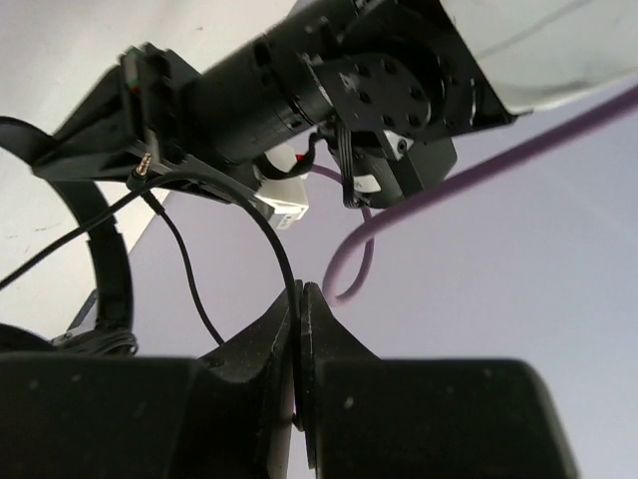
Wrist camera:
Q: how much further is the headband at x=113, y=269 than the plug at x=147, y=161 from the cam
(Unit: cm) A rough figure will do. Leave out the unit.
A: 8
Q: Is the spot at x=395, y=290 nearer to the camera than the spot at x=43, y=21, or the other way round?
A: spot at x=43, y=21
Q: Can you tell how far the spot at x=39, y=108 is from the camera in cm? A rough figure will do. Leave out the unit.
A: 37
